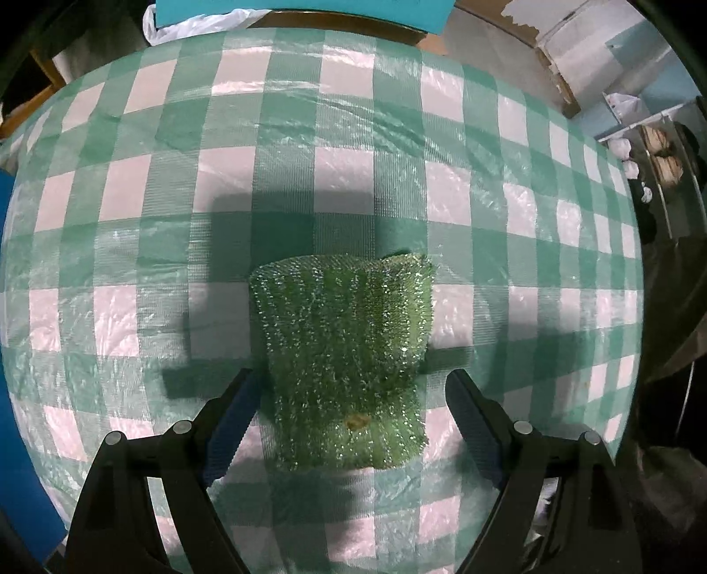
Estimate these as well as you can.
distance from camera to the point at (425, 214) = 14 cm
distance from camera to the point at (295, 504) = 12 cm
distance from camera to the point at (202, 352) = 11 cm
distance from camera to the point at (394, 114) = 12 cm
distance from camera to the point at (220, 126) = 11 cm
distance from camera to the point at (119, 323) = 10 cm
